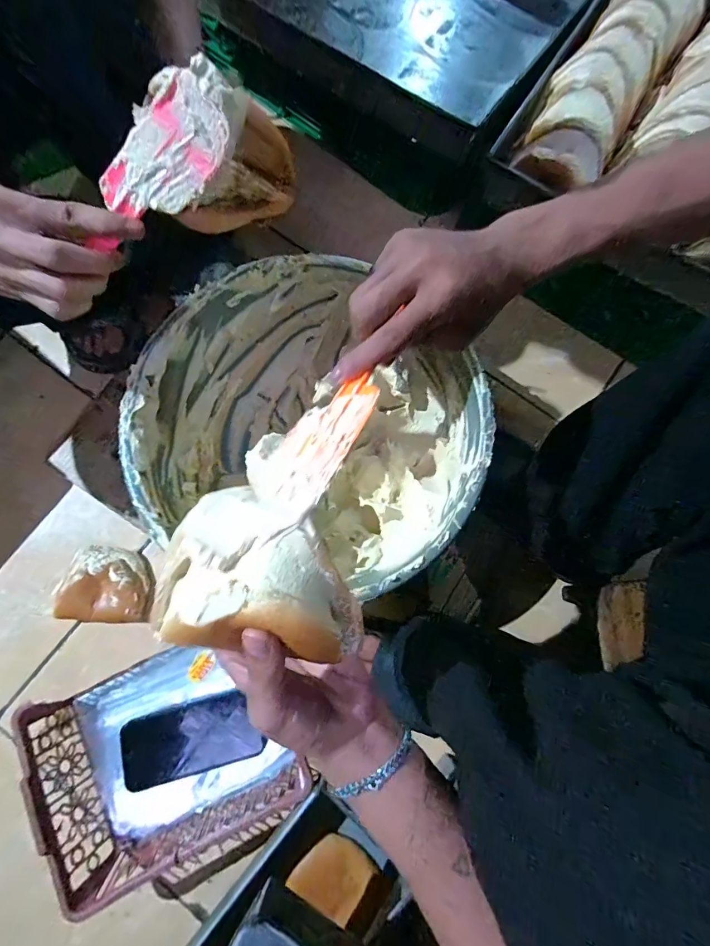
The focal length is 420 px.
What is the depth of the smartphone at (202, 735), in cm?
54.8
